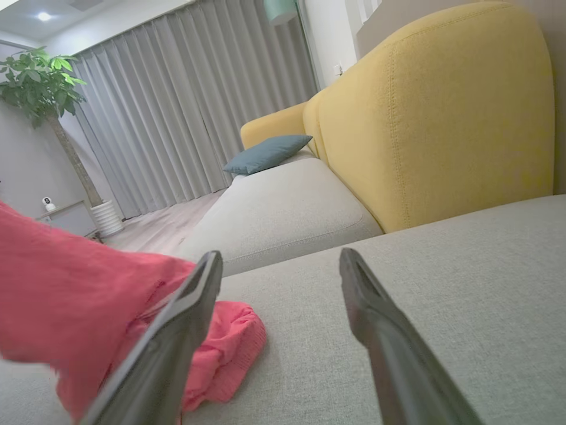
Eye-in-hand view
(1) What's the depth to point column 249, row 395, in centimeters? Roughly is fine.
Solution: Approx. 23 centimeters
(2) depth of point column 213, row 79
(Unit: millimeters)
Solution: Approx. 3508 millimeters
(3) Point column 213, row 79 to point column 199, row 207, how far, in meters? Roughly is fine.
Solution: Approx. 1.53 meters
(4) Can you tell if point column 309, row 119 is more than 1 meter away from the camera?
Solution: Yes
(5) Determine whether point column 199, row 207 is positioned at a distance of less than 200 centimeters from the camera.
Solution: No
